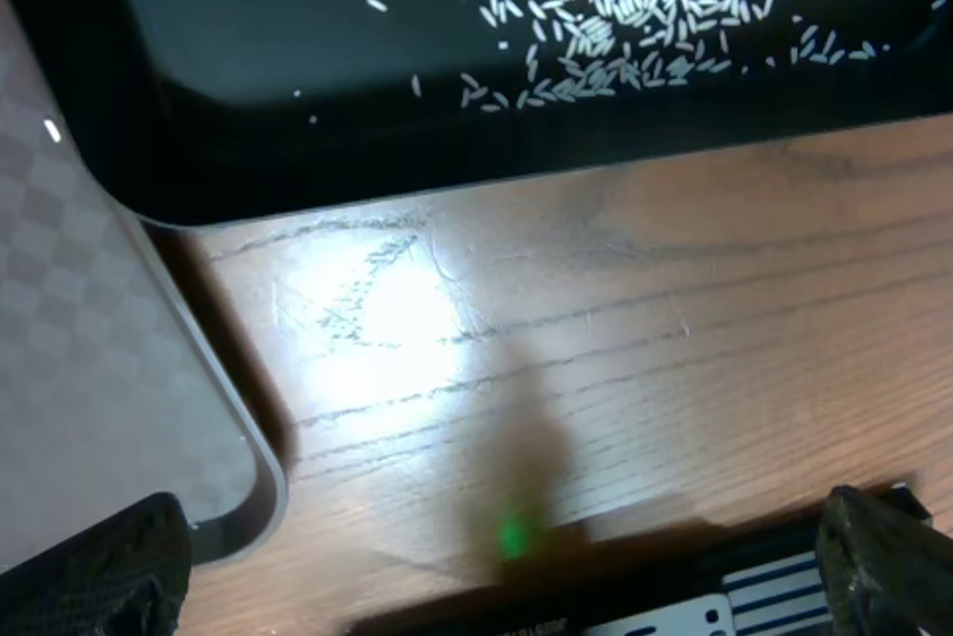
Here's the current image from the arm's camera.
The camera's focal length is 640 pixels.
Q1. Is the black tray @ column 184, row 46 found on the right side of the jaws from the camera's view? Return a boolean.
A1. false

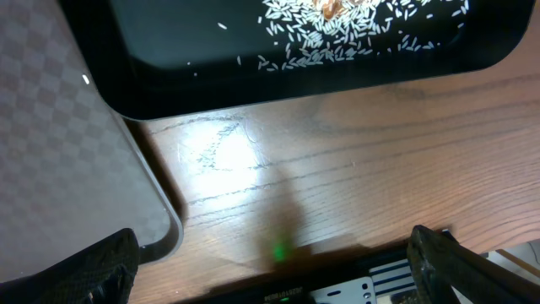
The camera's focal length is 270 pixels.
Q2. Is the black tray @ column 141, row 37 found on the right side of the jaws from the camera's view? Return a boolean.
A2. false

